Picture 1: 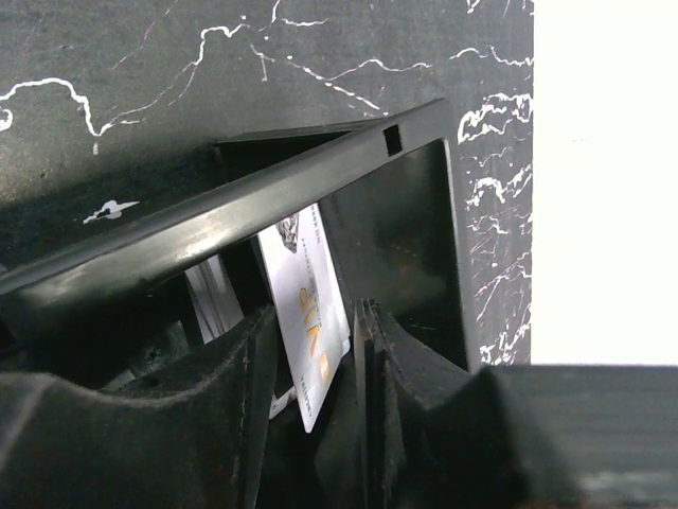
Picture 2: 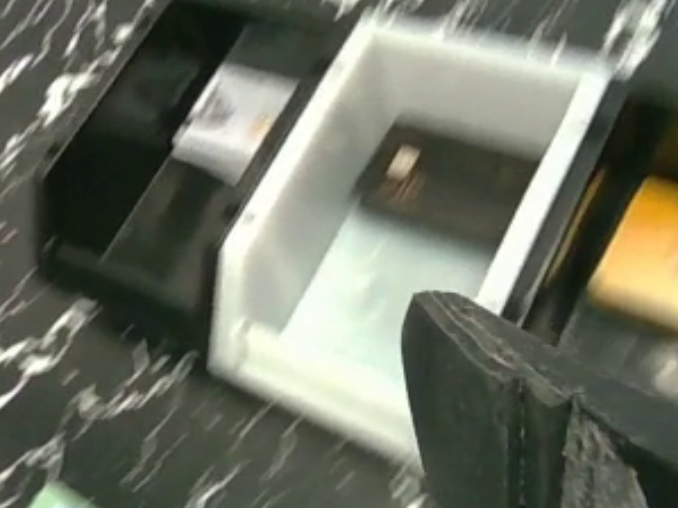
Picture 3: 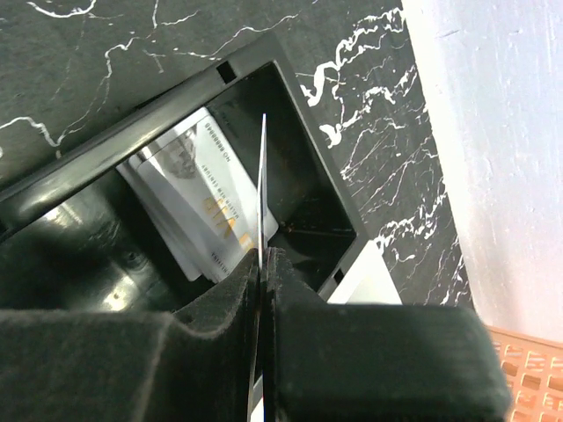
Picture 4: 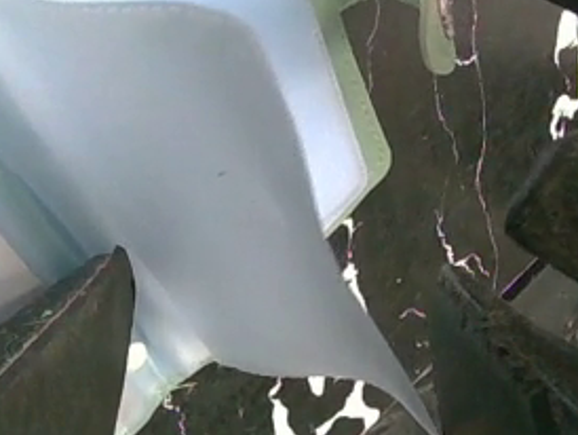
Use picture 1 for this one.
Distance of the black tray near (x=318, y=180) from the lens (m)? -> approximately 0.089 m
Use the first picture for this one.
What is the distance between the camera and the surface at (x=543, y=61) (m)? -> approximately 0.369 m
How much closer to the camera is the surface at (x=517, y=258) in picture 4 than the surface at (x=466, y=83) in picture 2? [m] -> 0.150 m
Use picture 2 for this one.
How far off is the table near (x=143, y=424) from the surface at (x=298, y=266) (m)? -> approximately 0.112 m
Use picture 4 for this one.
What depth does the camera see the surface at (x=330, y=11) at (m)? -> approximately 0.177 m
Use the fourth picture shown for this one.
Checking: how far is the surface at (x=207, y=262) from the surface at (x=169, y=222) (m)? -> approximately 0.010 m
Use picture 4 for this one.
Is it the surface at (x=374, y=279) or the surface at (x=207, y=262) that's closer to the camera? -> the surface at (x=207, y=262)
